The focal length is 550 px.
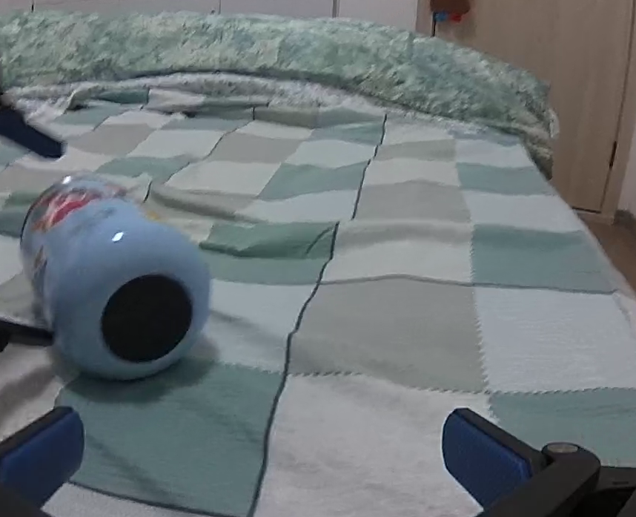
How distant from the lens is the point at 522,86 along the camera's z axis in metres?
0.943

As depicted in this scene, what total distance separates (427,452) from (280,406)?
0.221 ft

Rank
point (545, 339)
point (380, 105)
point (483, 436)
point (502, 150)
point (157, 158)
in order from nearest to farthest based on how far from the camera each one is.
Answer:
point (483, 436), point (545, 339), point (157, 158), point (502, 150), point (380, 105)

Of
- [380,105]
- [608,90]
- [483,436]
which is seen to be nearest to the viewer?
[483,436]

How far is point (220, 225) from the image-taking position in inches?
17.12

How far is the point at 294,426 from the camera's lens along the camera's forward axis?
225mm

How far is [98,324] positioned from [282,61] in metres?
0.735

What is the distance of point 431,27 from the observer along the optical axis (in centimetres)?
191.4

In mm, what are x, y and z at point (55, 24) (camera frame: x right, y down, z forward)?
(-565, -527, 1045)

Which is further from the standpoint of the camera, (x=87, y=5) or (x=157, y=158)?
(x=87, y=5)

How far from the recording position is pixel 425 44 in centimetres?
96.9

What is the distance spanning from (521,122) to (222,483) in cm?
87.3

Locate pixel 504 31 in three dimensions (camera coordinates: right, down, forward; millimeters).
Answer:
(713, -854, 1883)

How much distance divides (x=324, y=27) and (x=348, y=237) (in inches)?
26.49

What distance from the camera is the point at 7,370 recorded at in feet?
0.797

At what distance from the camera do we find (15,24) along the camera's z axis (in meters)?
1.075

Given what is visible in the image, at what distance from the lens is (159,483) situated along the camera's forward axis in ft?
0.625

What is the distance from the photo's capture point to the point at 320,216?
460 mm

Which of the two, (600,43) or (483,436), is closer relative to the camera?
(483,436)

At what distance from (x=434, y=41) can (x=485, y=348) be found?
0.873 meters

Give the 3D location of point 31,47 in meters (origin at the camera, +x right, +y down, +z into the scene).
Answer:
(-0.599, -0.461, 1.006)

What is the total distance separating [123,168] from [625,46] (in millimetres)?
2044

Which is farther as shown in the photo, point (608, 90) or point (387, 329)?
point (608, 90)
